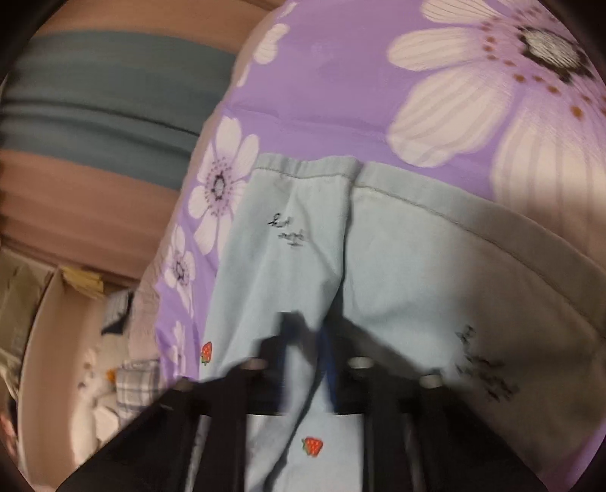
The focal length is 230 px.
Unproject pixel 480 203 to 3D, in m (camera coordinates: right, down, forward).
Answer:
(0.065, -0.021, 0.065)

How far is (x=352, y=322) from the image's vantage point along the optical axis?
112 millimetres

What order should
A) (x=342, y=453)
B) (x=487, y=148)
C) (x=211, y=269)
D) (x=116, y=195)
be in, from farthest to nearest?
(x=116, y=195), (x=211, y=269), (x=342, y=453), (x=487, y=148)

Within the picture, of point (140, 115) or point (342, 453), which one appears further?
point (140, 115)

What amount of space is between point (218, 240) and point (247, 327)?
26.2 centimetres

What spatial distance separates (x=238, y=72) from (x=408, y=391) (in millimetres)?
986

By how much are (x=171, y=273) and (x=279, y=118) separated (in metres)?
0.52

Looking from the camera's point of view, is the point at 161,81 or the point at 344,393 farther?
the point at 161,81

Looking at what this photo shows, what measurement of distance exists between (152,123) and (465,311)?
130.4 cm

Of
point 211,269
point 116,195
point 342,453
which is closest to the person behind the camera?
point 342,453

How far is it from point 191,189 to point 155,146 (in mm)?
816

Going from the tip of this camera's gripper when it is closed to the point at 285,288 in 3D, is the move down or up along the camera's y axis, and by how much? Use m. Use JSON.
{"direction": "up", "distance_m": 0.021}

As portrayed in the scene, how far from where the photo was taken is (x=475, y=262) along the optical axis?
0.07 metres

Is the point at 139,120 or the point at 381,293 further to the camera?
the point at 139,120

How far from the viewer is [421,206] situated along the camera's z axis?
0.09m

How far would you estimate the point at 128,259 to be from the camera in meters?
1.29

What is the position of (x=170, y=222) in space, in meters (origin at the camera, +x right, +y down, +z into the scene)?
(-0.734, -0.210, 1.156)

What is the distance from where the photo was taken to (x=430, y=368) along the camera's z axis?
0.255 ft

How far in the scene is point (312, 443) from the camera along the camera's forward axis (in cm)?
10.5

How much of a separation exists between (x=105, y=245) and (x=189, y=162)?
32.68 inches

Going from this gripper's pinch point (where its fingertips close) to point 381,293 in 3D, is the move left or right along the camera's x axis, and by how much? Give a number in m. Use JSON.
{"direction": "right", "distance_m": 0.034}

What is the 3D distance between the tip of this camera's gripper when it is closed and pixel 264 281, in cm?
3.5

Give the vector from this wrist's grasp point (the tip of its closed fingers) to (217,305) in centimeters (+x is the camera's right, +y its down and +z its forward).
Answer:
(-5.9, -0.5, 2.3)

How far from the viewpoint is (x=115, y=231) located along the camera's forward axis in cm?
113.2

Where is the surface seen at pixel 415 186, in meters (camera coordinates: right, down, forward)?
(0.051, -0.033, 0.092)

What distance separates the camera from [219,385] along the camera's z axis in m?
0.07

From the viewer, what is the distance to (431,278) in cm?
8.1
